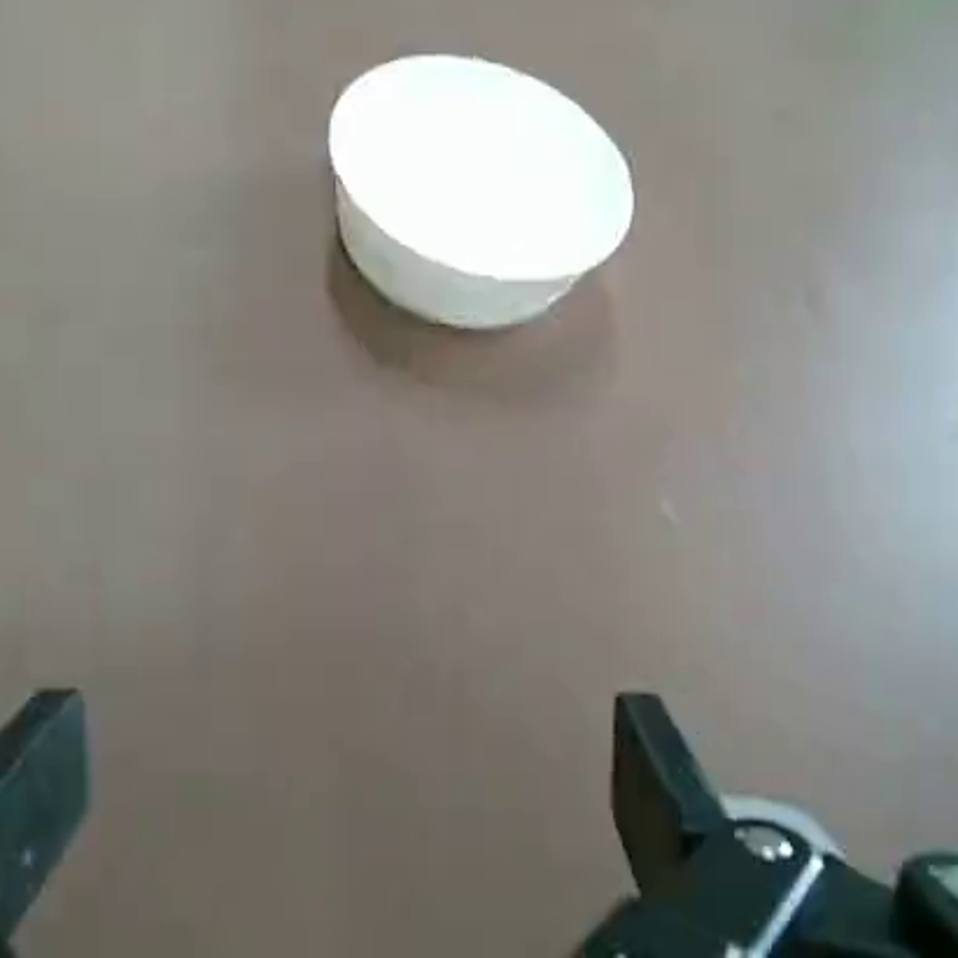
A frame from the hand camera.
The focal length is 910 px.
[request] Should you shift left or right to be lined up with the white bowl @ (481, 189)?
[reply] The white bowl @ (481, 189)? right.
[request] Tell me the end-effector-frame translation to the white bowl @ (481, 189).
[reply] The gripper should go 0.036 metres right, 0.112 metres up and 0.221 metres forward.
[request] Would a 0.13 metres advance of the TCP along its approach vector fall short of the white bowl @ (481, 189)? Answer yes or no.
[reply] Yes
